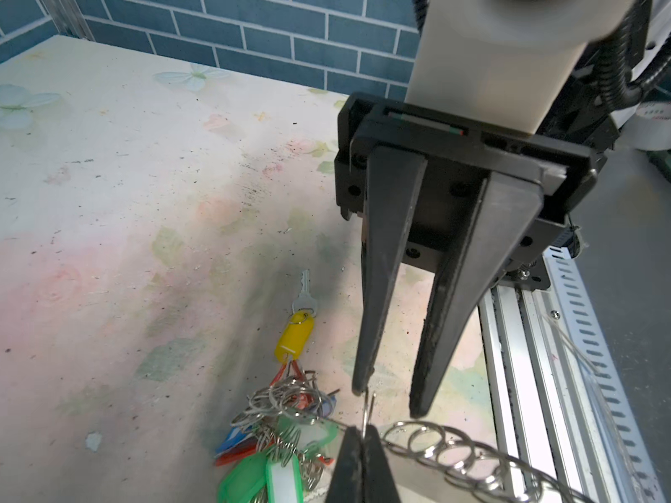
In a mirror-image copy of this photo, is the keys located at (x=294, y=332) to the right or left of the metal rail located at (x=577, y=348)? right
To widen the gap between the metal rail located at (x=577, y=348) and the keys located at (x=294, y=332) by nudging only the keys located at (x=294, y=332), which side of the keys located at (x=294, y=332) do you touch, left or right, in the camera's view? right
